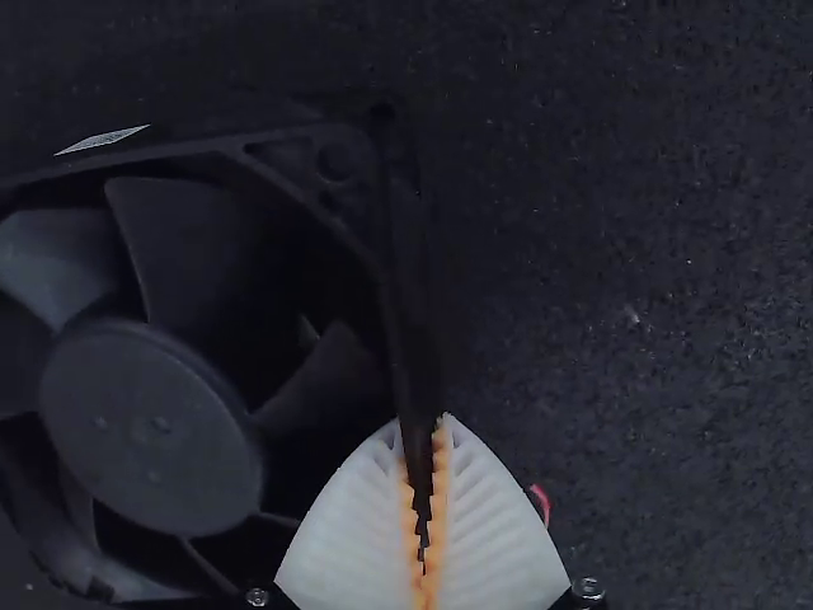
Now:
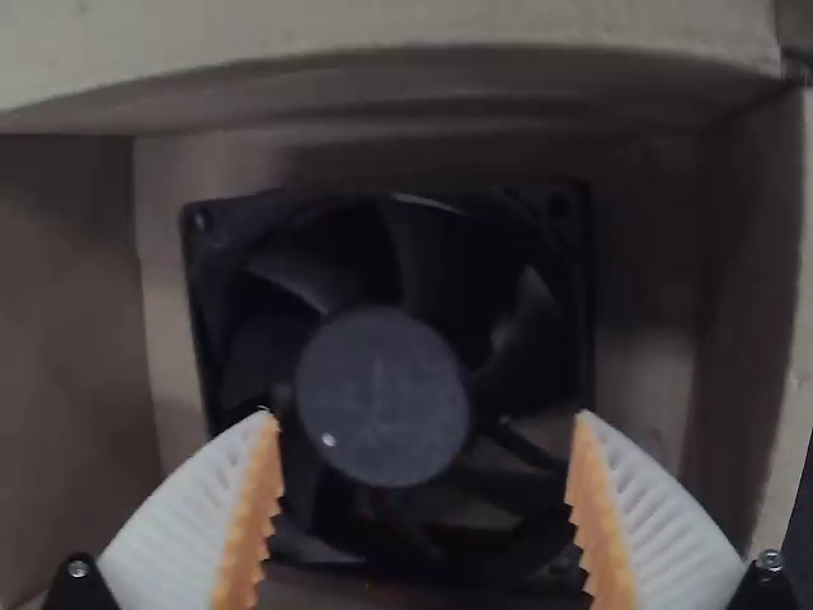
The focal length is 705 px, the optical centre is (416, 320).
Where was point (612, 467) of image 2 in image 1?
moved
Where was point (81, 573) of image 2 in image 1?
on the gripper
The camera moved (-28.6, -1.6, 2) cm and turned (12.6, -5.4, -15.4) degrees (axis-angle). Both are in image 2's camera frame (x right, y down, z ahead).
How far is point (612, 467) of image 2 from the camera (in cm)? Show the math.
Same point in image 1: it moved, so can't triangulate
Depth ≈ 12.1 cm
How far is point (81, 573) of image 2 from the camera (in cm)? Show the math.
Same point in image 1: it moves with the camera, so can't triangulate
Depth ≈ 8.8 cm
